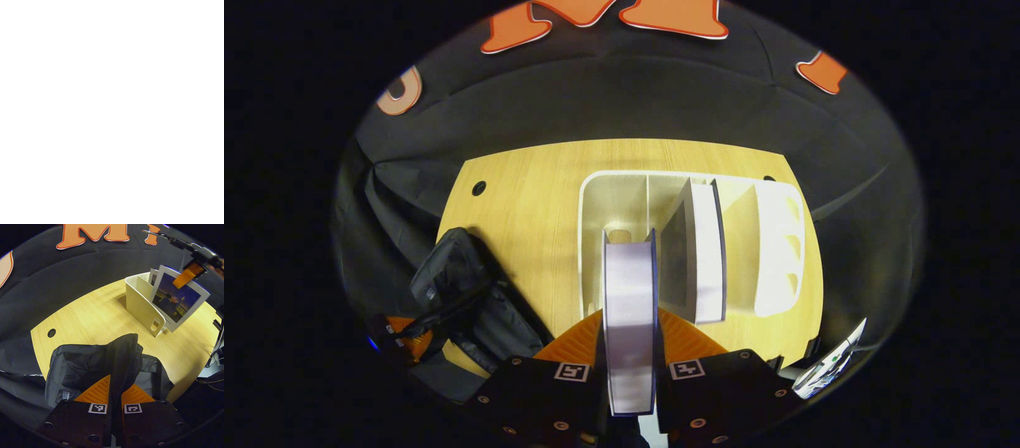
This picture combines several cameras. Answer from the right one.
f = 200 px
Q: Give me the depth of the book at column 630, row 311.
A. 29 inches
B. 16 inches
C. 8 inches
D. 5 inches
A: D
Q: how far away is point column 509, row 244 from the camera in this shot
A. 25 inches
B. 16 inches
A: B
Q: Which of the two, point column 594, row 192 or point column 697, row 289, is further from the camera?
A. point column 697, row 289
B. point column 594, row 192
A: B
Q: Now find how far point column 509, row 244 is from point column 626, row 350.
A. 26 inches
B. 16 inches
A: B
Q: Tell me the distance from the viewpoint to point column 519, row 121.
A. 7 inches
B. 14 inches
A: B
Q: The book at column 630, row 311 from point column 473, row 312, distance?
A. 8 inches
B. 15 inches
A: B
Q: What is the depth value of point column 617, row 293?
A. 26 inches
B. 15 inches
C. 5 inches
D. 8 inches
A: C
Q: Point column 473, row 312: less than 6 inches from camera?
A. No
B. Yes
A: A
